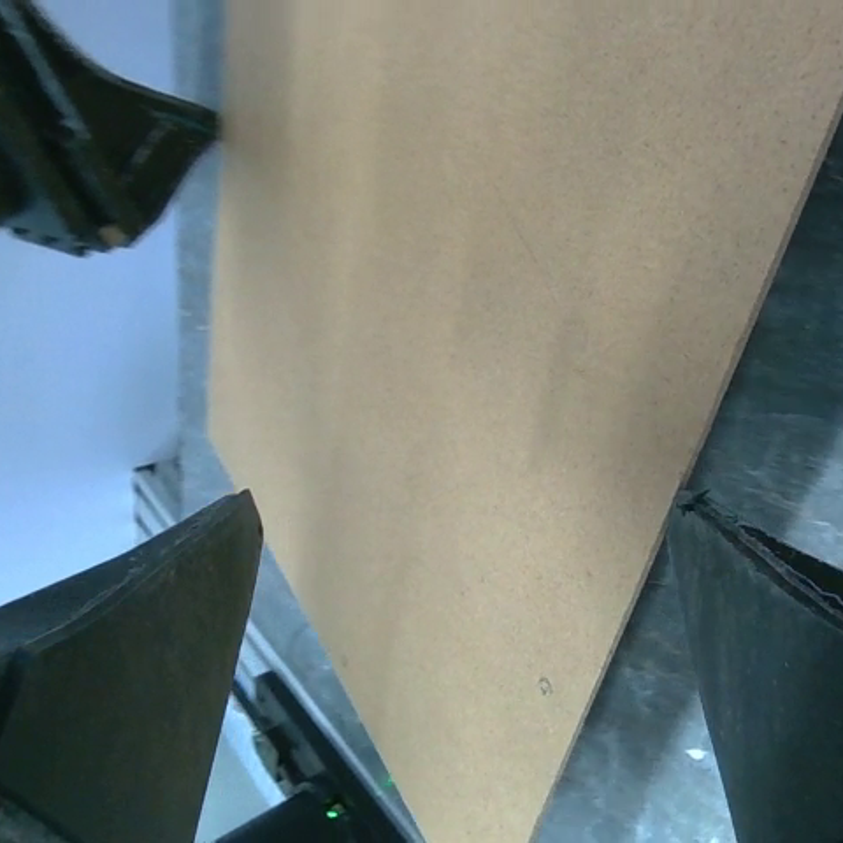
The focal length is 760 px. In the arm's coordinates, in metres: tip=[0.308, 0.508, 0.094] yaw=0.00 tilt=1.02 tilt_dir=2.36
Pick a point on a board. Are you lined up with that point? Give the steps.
Board: pixel (520, 167)
Spot straight below the gripper: (685, 441)
Gap right in the image ≈ -0.059 m
Gap up in the image ≈ 0.072 m
Image right, in the arm's axes = (cos(yaw), sin(yaw)) = (cos(0.00), sin(0.00)) = (1.000, 0.000)
Image up, in the arm's axes = (-sin(yaw), cos(yaw)) = (0.000, 1.000)
Move = gap right · image right + gap up · image up = -0.059 · (1.000, 0.000) + 0.072 · (0.000, 1.000) = (-0.059, 0.072) m
Target = tip + move = (0.308, 0.508) + (-0.059, 0.072) = (0.249, 0.580) m
Distance to move = √((-0.059)² + 0.072²) = 0.093 m
Lined up (within 0.02 m)? 0.093 ≥ 0.02, so no
